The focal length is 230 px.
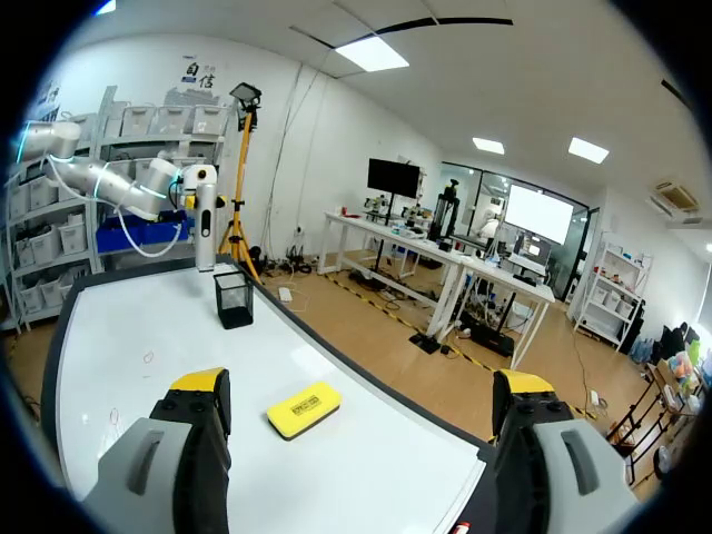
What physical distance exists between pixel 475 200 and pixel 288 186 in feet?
14.61

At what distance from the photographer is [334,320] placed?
194.0 centimetres

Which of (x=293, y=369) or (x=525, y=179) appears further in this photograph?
(x=525, y=179)

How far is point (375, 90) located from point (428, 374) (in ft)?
11.81

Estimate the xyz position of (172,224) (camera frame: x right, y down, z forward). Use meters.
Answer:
(-1.492, -0.380, 1.382)

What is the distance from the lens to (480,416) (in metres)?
1.13

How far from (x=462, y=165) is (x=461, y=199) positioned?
0.90 m

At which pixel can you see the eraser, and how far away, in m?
(302,408), 0.275 m

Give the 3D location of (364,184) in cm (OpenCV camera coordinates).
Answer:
(4.0, -142.6, 361.7)

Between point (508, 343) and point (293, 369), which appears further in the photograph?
point (508, 343)

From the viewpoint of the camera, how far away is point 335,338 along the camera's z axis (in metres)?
1.72

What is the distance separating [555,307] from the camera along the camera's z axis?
11.060 feet

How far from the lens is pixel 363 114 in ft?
9.84

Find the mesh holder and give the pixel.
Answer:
(234,299)

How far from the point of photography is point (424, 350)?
1.75 metres

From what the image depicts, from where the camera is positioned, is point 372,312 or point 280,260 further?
point 280,260

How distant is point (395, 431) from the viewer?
28.9 cm

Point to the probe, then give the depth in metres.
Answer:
(206, 229), 0.398 metres

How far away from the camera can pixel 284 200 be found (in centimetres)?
265.3

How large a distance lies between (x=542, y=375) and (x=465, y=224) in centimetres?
447.8
